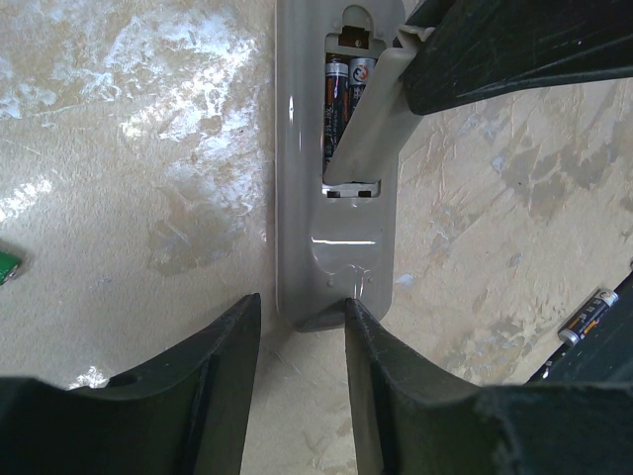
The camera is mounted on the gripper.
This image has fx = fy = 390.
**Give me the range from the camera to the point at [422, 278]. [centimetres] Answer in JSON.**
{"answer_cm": 18.7}

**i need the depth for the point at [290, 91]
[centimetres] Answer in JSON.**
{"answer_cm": 13.5}

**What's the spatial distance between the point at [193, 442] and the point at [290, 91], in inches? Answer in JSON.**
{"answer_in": 4.4}

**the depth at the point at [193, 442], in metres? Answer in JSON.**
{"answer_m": 0.067}

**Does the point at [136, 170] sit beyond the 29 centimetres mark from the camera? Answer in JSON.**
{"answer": false}

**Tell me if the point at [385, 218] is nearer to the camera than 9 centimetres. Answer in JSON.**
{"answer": false}

